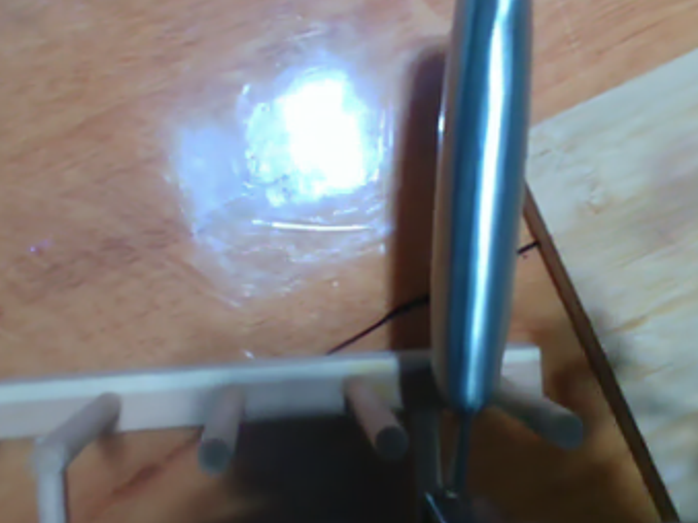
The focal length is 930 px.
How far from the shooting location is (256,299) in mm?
332

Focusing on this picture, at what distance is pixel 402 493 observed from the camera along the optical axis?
33.5 cm

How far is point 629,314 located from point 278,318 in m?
0.121

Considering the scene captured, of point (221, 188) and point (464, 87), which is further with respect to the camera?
point (221, 188)

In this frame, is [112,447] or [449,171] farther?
[112,447]

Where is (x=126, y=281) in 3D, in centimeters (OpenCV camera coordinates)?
(-7.9, 0.7, 32.8)

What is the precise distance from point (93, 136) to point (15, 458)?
11.8cm

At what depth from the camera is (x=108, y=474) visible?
0.327m

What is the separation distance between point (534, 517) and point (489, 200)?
0.153 meters

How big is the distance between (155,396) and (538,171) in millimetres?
151

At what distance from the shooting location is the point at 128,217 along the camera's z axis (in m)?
0.328

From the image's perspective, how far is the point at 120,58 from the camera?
0.328 m

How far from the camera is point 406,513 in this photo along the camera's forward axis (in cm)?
33.5

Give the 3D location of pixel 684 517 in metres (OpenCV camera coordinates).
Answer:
(0.115, 0.088, 0.324)

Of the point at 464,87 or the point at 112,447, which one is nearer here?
the point at 464,87

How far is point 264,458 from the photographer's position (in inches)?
13.04

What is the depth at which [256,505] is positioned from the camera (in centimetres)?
33.1

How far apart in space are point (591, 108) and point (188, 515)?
0.200 m

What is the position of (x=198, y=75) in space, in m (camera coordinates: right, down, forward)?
(-0.053, -0.066, 0.331)

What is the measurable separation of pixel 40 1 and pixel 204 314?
0.406 feet

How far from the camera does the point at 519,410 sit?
23.8 cm
